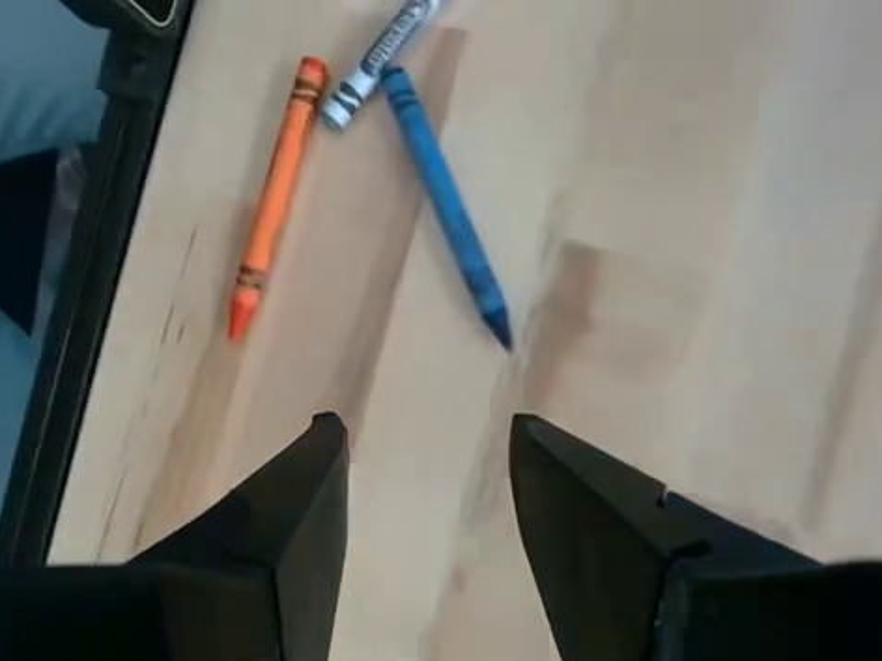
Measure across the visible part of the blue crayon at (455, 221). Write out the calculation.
Actual span ≈ 9.3 cm
Endpoints: (390, 68), (509, 348)
Span in the image = √((509 − 390)² + (348 − 68)²) = 304 px
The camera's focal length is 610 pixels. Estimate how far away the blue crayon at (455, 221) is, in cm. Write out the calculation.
Depth = focal length × actual span ÷ span in the image = 610 × 9.3 ÷ 304 = 18.7 cm
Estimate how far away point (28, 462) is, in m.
0.21
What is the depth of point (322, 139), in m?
0.20
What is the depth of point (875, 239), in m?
0.17
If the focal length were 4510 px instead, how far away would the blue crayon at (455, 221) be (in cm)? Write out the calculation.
Depth = focal length × actual span ÷ span in the image = 4510 × 9.3 ÷ 304 = 138.0 cm
